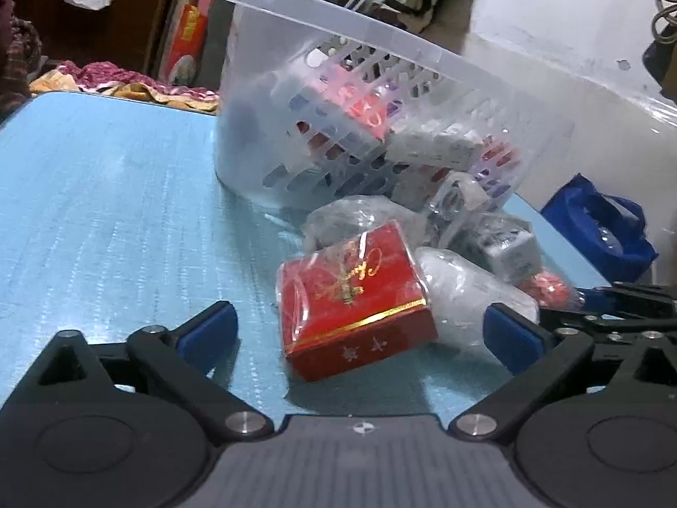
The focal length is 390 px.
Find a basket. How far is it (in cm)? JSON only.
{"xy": [337, 104], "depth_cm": 21.9}
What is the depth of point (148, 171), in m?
0.224
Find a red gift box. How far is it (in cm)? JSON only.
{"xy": [352, 300], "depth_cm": 14.0}
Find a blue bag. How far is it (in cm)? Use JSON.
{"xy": [576, 211], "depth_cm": 71.2}
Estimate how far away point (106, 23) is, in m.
1.674
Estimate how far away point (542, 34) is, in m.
0.931
